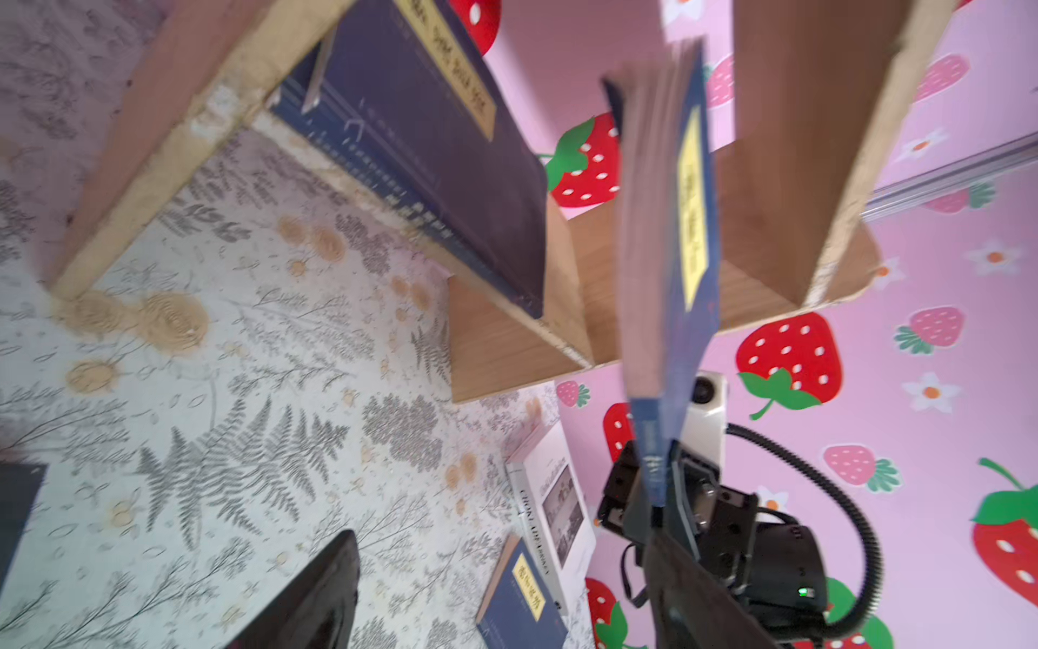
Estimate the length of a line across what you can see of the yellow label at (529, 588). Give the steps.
Real size ≈ 9.1 cm
Opposite edges: (516, 560), (541, 613)
Size in pixels = √((541 - 516)² + (613 - 560)²) = 59 px
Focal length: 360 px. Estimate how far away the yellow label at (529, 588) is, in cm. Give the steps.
Distance from the camera = focal length × real size / size in pixels = 360 × 9.1 / 59 = 55.5 cm
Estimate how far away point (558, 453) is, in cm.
70.3
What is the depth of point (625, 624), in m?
0.753
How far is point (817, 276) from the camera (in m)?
0.284
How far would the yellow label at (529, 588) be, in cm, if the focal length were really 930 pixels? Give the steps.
Distance from the camera = focal length × real size / size in pixels = 930 × 9.1 / 59 = 143.4 cm
